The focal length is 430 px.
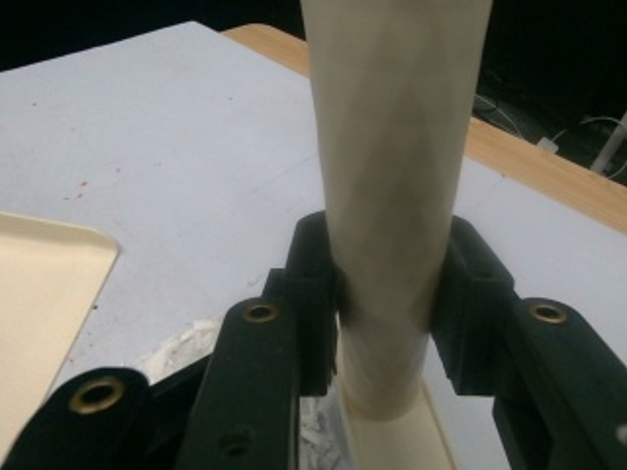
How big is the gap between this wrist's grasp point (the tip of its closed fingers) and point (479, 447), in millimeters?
129

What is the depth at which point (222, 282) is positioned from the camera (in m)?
0.24

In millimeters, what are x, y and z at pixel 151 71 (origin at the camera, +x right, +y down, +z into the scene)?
(-152, -155, 414)

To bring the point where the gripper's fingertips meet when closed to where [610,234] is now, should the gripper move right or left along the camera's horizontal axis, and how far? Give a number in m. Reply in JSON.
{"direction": "right", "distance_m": 0.194}

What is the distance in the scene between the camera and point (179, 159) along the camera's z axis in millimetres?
321

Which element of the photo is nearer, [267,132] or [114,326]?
[114,326]

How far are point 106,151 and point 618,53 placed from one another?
1547 millimetres

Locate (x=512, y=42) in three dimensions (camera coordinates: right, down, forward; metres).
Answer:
(0.780, -0.758, 1.606)

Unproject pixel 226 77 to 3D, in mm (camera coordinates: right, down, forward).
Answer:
(-82, -151, 414)

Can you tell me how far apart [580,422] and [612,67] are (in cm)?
165.7

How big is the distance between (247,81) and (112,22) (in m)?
0.55

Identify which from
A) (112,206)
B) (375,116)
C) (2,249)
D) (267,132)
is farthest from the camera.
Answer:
(267,132)

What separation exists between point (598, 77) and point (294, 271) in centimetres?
166.7

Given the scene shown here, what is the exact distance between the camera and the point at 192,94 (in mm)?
388

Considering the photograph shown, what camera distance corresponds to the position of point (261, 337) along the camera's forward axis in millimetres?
66

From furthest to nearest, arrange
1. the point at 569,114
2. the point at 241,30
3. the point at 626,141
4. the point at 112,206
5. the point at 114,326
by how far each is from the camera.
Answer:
1. the point at 569,114
2. the point at 626,141
3. the point at 241,30
4. the point at 112,206
5. the point at 114,326

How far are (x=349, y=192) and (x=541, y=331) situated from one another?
0.04 metres

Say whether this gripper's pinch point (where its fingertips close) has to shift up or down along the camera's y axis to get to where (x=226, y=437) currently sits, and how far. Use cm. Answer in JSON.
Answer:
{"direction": "down", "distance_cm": 1.7}

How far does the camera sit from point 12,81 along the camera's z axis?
38.6cm

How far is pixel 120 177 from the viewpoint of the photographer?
0.996 feet

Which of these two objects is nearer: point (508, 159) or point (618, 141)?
point (508, 159)

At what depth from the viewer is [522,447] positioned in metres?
0.07

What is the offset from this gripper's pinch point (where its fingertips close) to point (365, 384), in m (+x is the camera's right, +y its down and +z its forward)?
(-0.003, 0.035, 0.004)

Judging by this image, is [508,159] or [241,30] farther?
[241,30]

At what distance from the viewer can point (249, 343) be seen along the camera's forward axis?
6.5 cm

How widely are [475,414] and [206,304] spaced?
0.15 metres

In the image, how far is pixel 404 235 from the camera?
0.242 ft
